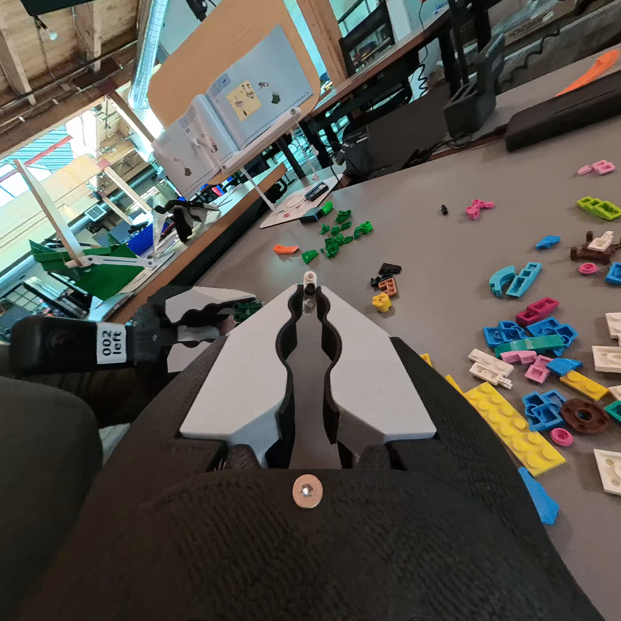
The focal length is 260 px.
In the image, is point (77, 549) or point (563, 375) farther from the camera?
point (563, 375)

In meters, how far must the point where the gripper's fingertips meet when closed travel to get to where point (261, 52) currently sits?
0.618

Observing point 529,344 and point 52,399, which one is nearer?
point 529,344

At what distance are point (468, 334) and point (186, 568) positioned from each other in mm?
203

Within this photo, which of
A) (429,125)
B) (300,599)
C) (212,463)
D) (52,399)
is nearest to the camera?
(300,599)

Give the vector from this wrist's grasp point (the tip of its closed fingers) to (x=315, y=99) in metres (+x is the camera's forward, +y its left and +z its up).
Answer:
(0.385, -0.010, 0.422)

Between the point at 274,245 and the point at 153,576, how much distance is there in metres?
0.559

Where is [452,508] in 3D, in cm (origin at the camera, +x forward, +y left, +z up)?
(4.8, -2.6, -3.6)

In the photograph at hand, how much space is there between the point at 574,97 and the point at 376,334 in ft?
1.278

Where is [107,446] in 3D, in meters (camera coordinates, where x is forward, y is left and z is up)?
(0.380, 0.296, -0.199)

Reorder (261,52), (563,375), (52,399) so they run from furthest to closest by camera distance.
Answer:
(261,52) > (52,399) > (563,375)

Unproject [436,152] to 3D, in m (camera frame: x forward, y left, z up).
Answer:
(0.428, -0.208, 0.260)

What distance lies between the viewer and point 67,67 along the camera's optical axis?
4.529 m

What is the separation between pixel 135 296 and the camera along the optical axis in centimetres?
64.4

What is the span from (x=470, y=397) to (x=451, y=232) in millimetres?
187

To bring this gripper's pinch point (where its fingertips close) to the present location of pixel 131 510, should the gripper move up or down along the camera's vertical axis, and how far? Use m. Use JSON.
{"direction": "down", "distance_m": 0.053}

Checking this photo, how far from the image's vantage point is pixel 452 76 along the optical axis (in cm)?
153.8

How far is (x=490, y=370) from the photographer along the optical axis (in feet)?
0.527

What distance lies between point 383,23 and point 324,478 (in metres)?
3.001

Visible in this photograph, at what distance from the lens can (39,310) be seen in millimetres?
4343

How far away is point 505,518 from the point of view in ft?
0.163

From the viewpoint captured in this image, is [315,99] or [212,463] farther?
[315,99]

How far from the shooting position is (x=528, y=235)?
22.0 cm

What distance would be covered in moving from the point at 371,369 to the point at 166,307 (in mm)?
223

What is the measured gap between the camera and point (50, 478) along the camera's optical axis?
0.215 meters

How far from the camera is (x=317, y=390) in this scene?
233mm

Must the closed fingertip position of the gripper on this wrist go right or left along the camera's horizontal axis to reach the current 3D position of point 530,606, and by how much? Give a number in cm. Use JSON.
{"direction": "right", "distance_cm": 3.2}
